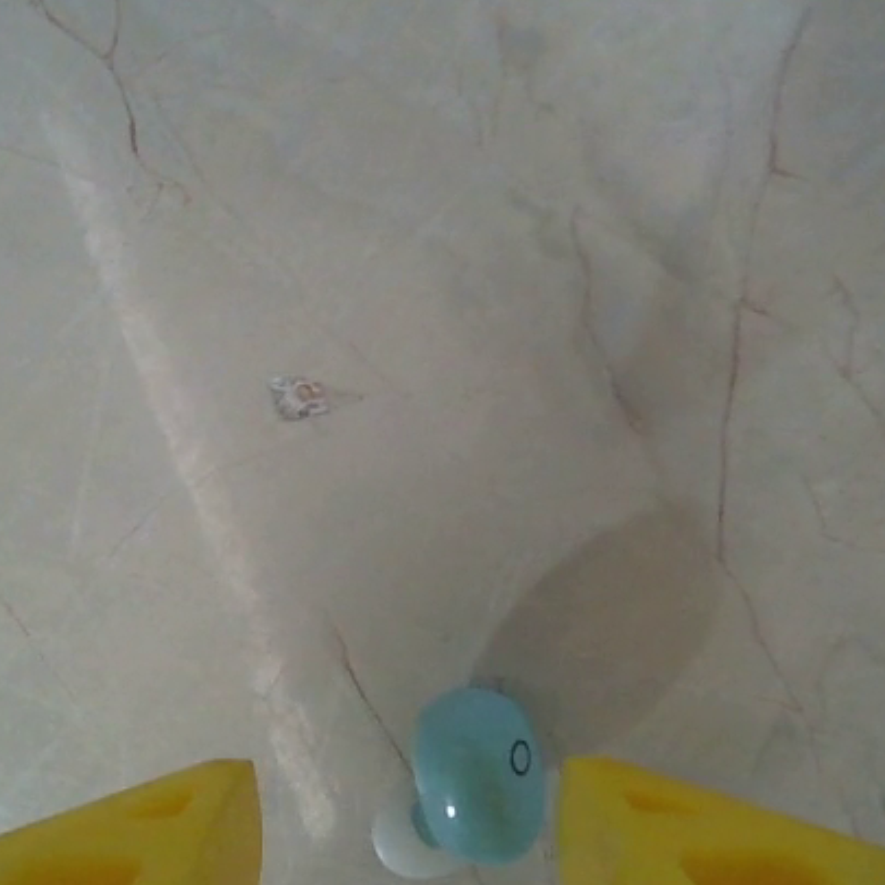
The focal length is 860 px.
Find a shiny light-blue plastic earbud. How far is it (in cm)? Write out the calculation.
Location: (479, 774)
Edges: (478, 687), (478, 864)
Size in pixels = 864 - 687 = 177 px
Physical size ~ 2.1 cm
Distance from the camera = focal length * physical size / size in pixels = 860 * 2.1 / 177 = 10.2 cm
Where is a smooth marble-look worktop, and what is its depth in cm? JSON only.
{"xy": [359, 282], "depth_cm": 10.5}
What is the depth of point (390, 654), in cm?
11.3
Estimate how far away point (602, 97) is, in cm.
9.6
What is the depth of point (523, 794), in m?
0.103
